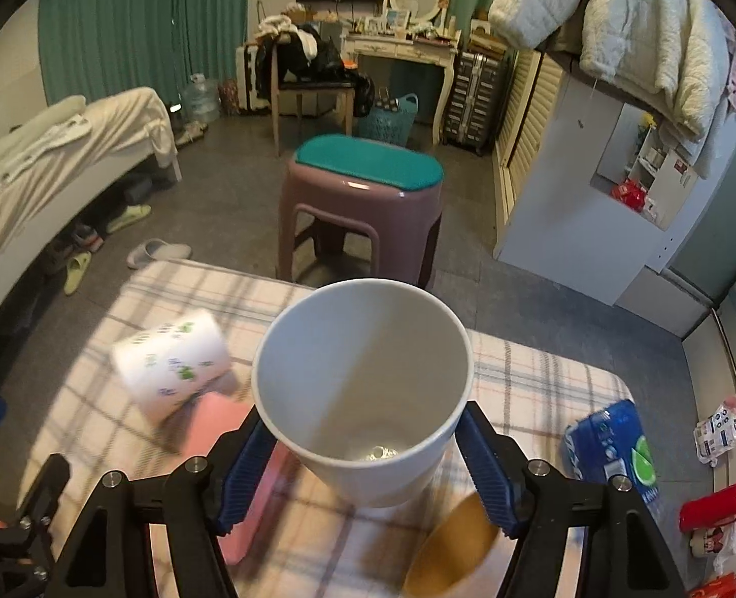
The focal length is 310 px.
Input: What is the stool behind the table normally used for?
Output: It is normally used for sitting on.
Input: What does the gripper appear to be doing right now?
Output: It appears to be holding a pale, open-topped container above a table.
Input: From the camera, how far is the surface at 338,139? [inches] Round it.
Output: about 26 inches
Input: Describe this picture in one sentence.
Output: A black two-fingered gripper holds a light grey cup-shaped container over a plaid-covered table in a cluttered room with a bed, a stool and a desk.
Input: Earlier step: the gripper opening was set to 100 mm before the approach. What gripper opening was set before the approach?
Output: The gripper opening was set to 100 mm.
